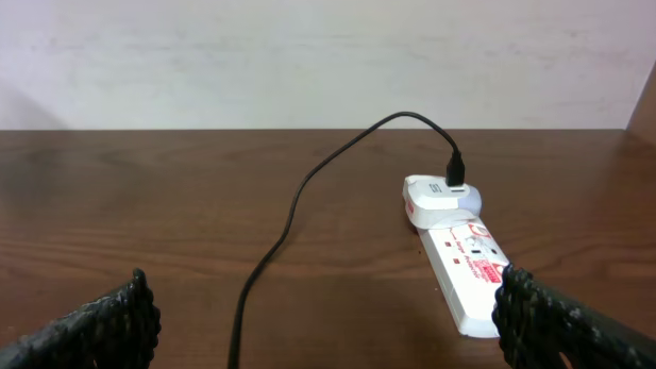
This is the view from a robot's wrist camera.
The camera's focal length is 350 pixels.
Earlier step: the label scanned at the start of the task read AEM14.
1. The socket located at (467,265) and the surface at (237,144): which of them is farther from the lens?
The surface at (237,144).
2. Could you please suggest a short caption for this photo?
Charger and cable on a wooden table
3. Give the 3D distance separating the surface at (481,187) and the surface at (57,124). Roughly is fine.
710 mm.
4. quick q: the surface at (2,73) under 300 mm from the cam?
No.
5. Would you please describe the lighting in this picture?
The lighting is soft and fairly even, with a faint shadow on the left side.
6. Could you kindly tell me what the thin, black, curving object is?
It is a black cable.
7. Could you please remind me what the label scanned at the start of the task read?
AEM14
